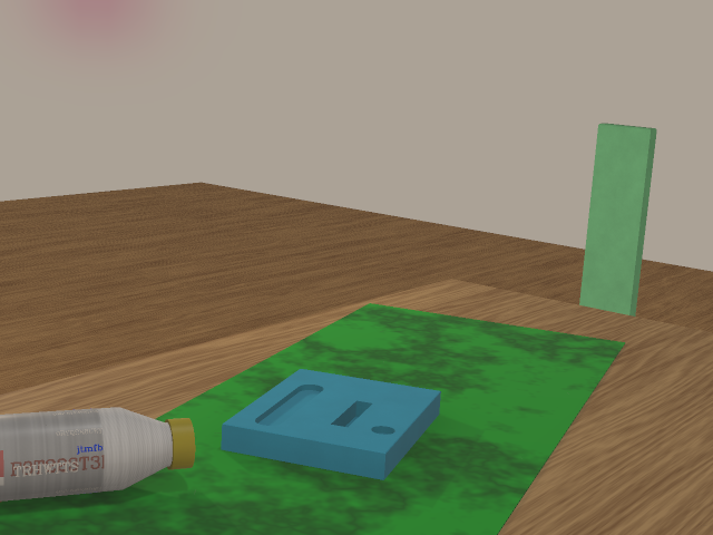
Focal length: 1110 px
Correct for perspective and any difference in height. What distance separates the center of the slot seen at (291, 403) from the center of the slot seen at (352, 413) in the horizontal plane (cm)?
Approximately 4 cm.
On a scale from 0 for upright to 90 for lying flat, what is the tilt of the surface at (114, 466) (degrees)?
Approximately 3 deg.
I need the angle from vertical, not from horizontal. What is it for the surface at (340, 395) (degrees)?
Approximately 90 deg.
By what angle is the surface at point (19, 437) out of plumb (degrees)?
Approximately 47 deg.
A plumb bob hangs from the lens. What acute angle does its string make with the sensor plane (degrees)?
Approximately 12 deg.
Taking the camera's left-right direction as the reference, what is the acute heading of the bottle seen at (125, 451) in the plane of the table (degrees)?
Approximately 22 deg.
